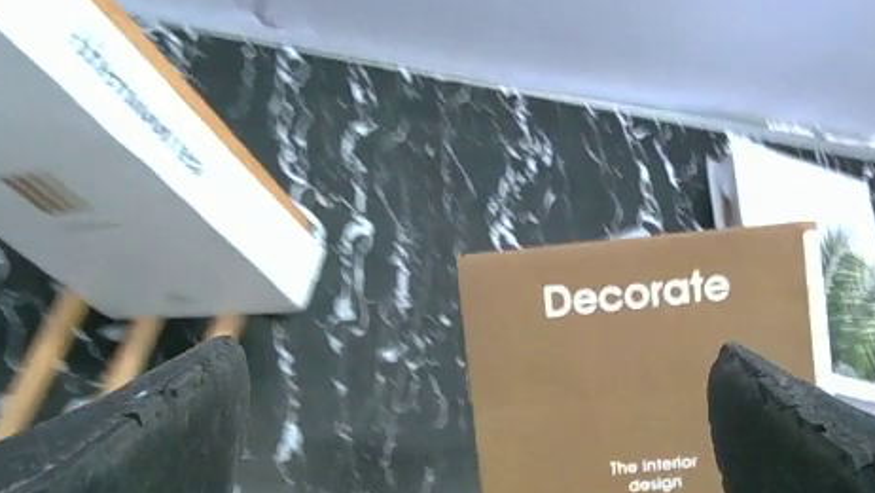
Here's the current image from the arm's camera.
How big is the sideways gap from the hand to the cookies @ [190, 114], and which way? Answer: I don't see any cookies in this image.
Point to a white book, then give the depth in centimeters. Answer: [59, 152], 37.2 centimetres
